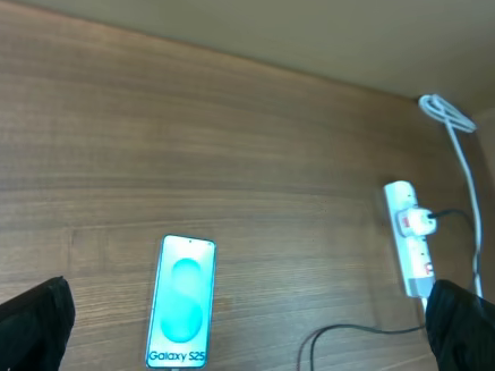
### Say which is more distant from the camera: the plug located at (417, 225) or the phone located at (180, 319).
The plug is further.

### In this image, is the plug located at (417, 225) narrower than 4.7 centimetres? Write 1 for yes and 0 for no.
0

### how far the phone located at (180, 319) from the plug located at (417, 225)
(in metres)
About 0.417 metres apart.

